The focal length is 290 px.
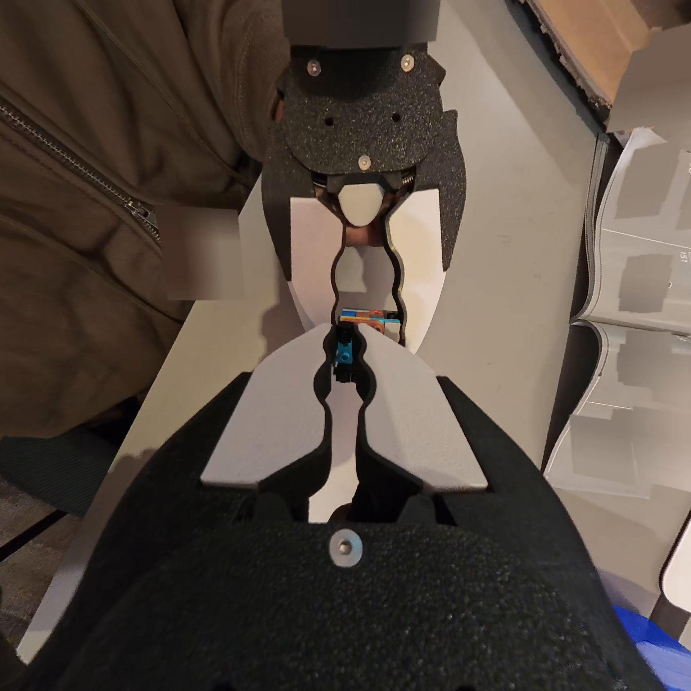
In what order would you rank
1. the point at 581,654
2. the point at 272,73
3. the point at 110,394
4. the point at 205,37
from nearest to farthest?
the point at 581,654, the point at 272,73, the point at 205,37, the point at 110,394

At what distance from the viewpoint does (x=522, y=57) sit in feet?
0.898

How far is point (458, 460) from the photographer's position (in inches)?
2.74

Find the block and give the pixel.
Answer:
[368, 316]

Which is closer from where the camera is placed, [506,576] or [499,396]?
[506,576]

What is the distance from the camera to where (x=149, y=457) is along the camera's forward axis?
0.257 meters

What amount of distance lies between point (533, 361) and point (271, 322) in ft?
0.849

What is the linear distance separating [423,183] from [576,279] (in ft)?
0.798

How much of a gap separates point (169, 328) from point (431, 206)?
277mm

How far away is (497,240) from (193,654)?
1.071 ft

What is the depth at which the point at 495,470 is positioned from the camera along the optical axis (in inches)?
2.66

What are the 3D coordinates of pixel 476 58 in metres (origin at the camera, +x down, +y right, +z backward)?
(-0.267, 0.122, -0.270)

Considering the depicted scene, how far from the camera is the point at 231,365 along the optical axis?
0.261m

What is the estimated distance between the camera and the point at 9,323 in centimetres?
19.1

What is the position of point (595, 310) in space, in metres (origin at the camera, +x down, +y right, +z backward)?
(-0.033, 0.236, -0.274)

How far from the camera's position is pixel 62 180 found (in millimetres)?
189

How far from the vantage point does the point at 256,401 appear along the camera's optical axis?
84 mm

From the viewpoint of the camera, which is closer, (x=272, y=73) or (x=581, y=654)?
(x=581, y=654)
